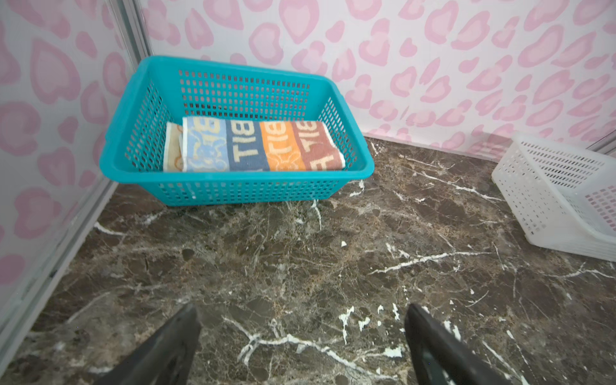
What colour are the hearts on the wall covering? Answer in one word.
Pink
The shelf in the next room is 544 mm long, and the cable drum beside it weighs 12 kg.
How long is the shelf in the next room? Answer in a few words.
544 mm
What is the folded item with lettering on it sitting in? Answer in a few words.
The teal plastic basket
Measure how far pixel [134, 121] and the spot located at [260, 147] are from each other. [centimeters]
18.1 centimeters
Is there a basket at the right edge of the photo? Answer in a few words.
Yes, there is.
